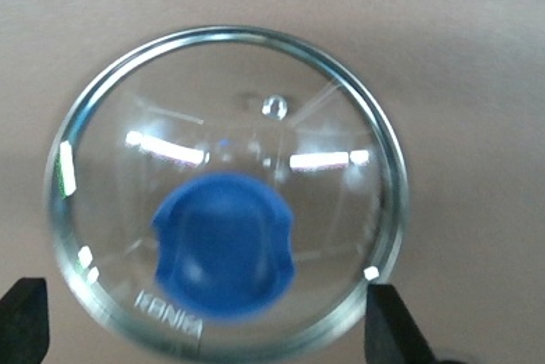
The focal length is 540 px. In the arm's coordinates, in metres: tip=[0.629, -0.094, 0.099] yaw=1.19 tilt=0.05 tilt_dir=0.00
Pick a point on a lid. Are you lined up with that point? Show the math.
Lid: pixel (229, 179)
Spot straight below the gripper: (212, 252)
Error right in the image ≈ 0.007 m
Error up in the image ≈ 0.028 m
Image right, in the arm's axes = (cos(yaw), sin(yaw)) = (cos(1.19), sin(1.19)) = (0.372, 0.928)
Image up, in the arm's axes = (-sin(yaw), cos(yaw)) = (-0.928, 0.372)
Move = error right × image right + error up × image up = 0.007 × (0.372, 0.928) + 0.028 × (-0.928, 0.372) = (-0.023, 0.017) m
New position = tip + move = (0.629, -0.094) + (-0.023, 0.017) = (0.606, -0.077) m
Length of the move = √((-0.023)² + 0.017²) = 0.029 m
Lined up (within 0.02 m)? 0.029 ≥ 0.02, so no
